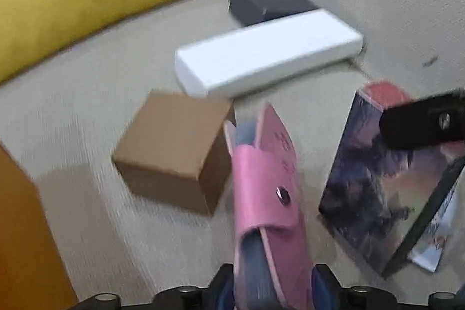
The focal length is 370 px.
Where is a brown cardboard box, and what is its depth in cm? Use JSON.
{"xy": [171, 152], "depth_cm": 19.0}
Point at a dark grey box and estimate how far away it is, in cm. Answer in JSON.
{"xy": [266, 2], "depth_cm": 29.9}
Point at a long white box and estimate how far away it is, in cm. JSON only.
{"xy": [271, 57], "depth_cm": 25.5}
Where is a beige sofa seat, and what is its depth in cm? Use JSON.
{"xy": [102, 211], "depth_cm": 22.1}
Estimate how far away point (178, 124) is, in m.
0.198
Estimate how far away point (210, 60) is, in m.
0.246
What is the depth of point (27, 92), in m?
0.295
